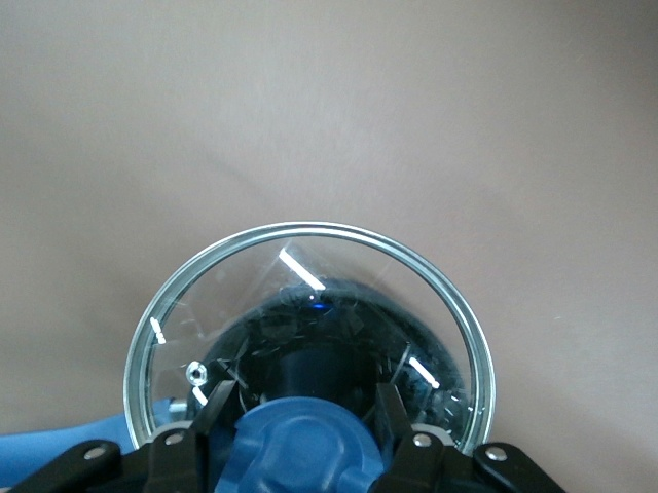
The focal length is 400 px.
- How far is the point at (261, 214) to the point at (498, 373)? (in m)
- 0.227 m
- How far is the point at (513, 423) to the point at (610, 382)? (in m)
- 0.085 m
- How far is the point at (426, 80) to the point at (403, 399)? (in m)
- 0.232 m
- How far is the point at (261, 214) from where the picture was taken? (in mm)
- 309 mm
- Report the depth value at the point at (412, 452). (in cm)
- 10.7 cm
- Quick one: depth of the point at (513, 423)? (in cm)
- 32.3 cm
